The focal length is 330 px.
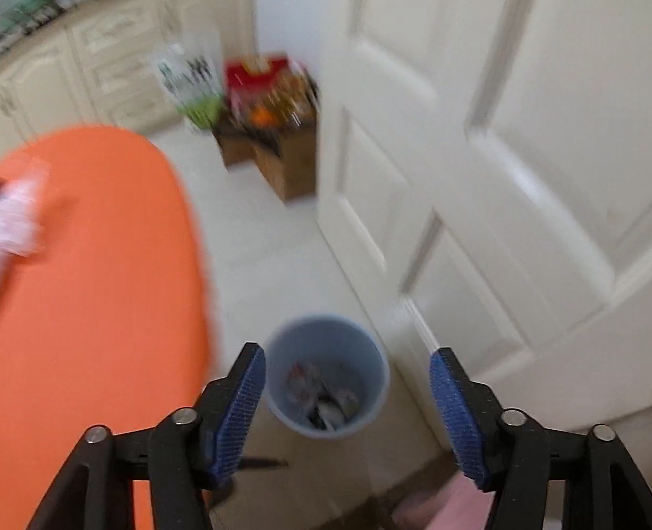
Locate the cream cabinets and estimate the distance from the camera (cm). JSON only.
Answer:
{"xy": [96, 68], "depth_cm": 102.4}

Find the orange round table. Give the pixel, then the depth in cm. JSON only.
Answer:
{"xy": [81, 322], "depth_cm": 18.5}

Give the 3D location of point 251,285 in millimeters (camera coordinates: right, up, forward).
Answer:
(-230, -61, 1028)

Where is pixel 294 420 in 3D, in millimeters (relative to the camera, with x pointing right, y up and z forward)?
(-74, -350, 711)

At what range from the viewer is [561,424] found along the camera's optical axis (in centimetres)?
36.1

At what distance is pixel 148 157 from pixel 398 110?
0.380 metres

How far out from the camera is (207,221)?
1170mm

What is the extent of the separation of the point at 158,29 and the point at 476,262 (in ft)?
4.865

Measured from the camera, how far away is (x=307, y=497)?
27.17 inches

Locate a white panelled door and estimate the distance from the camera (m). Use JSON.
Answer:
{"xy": [530, 137], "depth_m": 0.297}

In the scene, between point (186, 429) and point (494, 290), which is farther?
point (494, 290)

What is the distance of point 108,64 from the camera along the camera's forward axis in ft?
3.419

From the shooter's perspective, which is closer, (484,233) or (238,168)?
(484,233)

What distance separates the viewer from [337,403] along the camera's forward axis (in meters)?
0.791

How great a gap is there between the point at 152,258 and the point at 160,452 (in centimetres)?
17.6

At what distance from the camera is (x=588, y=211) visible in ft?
0.851

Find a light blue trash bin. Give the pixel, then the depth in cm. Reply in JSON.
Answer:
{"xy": [327, 374], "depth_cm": 83.8}

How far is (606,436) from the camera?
0.185ft

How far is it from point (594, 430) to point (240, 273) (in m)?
1.047

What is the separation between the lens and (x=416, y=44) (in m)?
0.386

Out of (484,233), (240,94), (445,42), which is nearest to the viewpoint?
(445,42)
